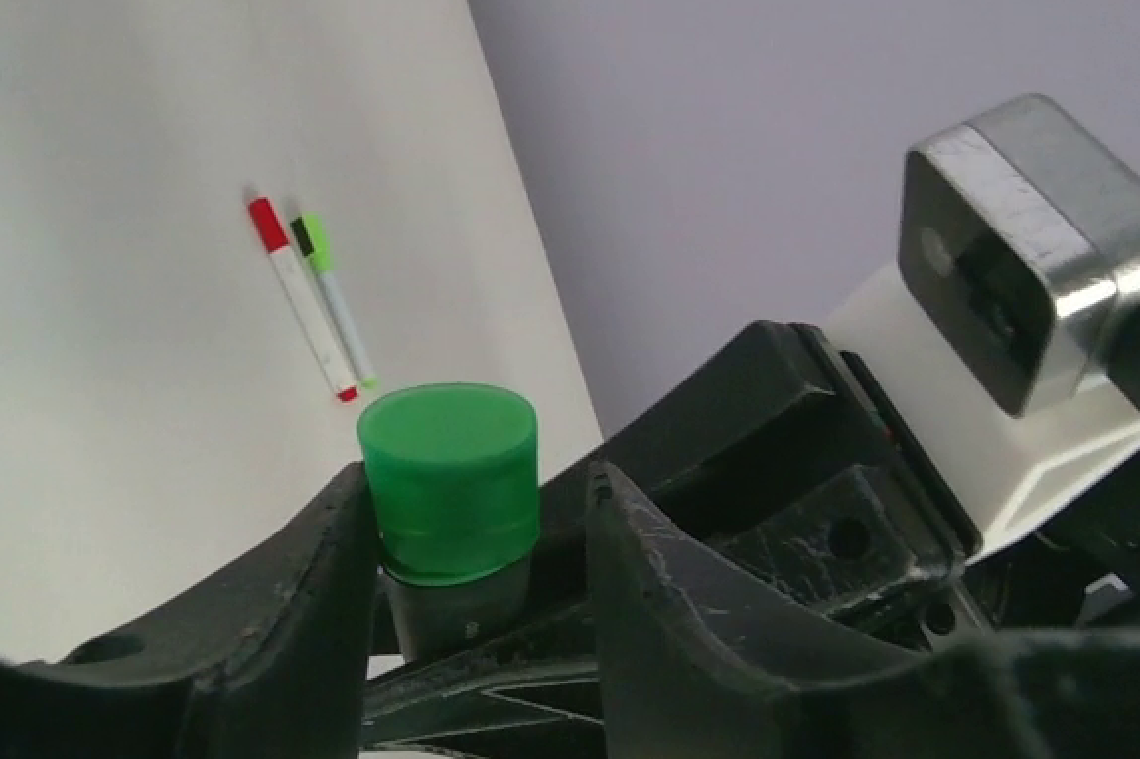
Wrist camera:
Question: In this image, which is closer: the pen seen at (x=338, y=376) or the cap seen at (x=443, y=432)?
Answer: The cap.

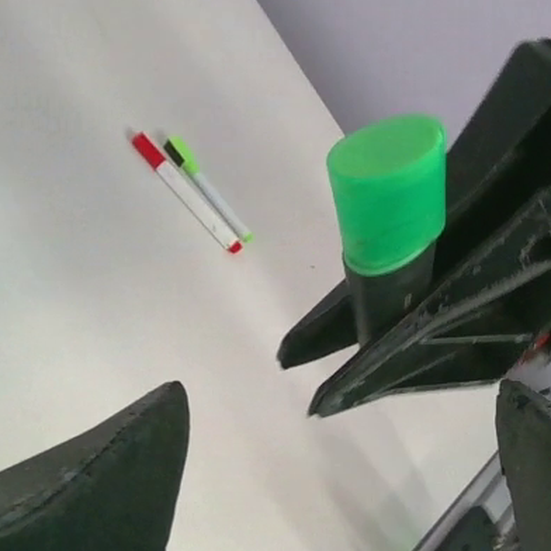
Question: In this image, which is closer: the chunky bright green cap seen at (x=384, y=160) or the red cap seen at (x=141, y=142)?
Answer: The chunky bright green cap.

